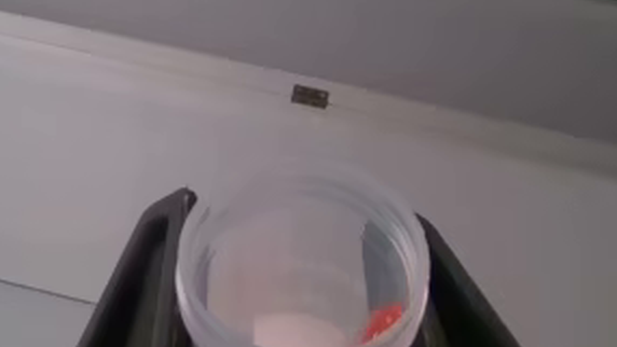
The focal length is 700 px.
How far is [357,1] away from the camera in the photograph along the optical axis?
1048mm

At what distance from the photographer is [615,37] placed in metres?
1.050

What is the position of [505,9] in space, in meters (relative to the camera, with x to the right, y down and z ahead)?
(0.270, -0.225, 1.044)

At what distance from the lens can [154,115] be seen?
0.867 m

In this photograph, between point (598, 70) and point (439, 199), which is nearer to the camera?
point (439, 199)

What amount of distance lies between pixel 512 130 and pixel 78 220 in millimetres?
579

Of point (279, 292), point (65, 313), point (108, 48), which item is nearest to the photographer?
point (279, 292)

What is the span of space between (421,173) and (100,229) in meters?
0.442

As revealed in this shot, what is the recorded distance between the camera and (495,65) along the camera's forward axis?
1.068 m

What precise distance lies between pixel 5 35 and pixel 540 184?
2.201 ft

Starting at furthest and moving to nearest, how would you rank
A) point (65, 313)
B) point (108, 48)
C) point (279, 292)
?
point (65, 313), point (108, 48), point (279, 292)

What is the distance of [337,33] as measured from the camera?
1064mm

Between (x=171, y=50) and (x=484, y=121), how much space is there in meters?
0.389

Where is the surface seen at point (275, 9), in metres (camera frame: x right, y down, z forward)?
(-0.052, -0.238, 1.055)

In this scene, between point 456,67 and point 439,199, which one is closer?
point 439,199

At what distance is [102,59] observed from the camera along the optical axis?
0.843m

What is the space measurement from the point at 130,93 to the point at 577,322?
657 millimetres

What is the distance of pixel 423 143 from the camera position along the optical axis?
0.857m

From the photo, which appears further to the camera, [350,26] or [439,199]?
[350,26]

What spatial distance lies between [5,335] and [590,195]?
829 mm

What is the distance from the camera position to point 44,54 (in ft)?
2.752

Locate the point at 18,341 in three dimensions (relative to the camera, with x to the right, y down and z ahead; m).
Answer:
(-0.441, 0.255, 0.999)

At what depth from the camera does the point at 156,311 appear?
9.4 centimetres
